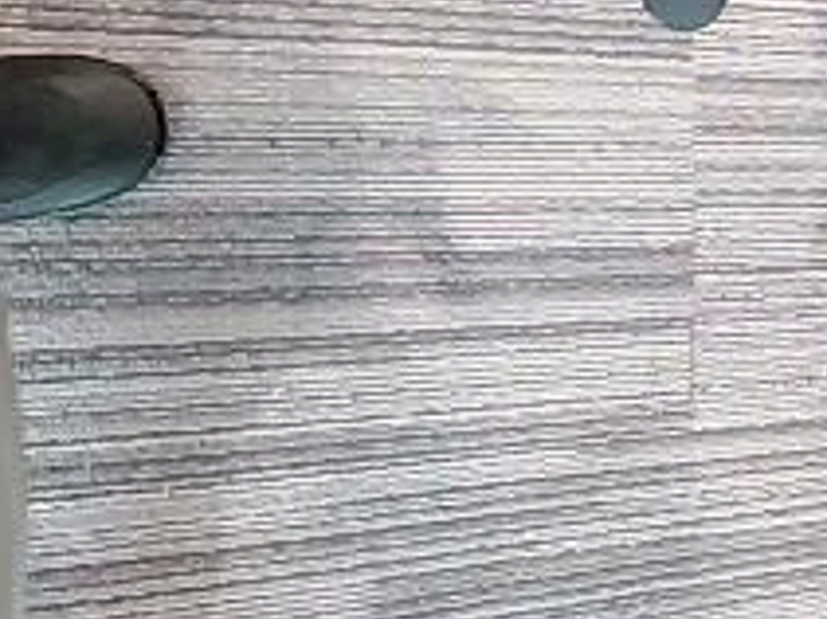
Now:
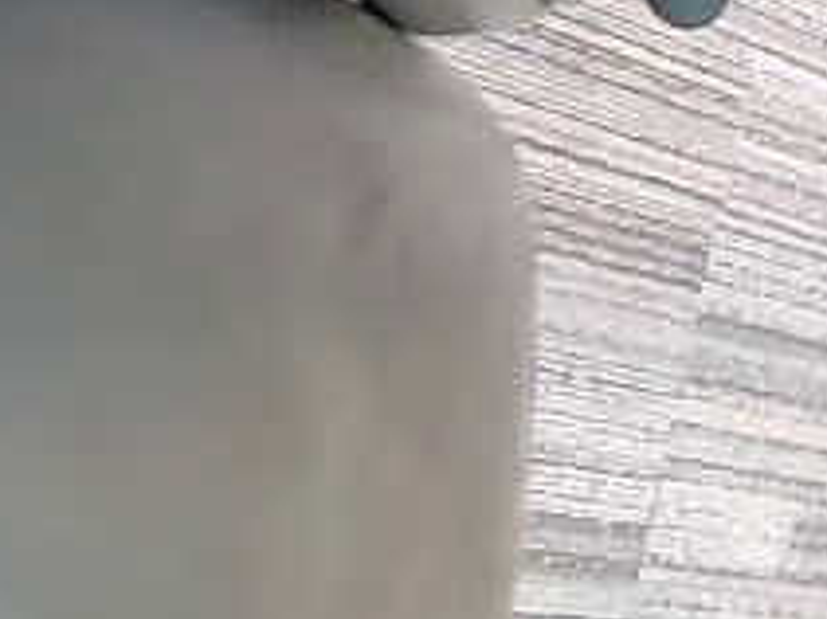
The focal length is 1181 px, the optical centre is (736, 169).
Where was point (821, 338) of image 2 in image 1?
[808, 76]
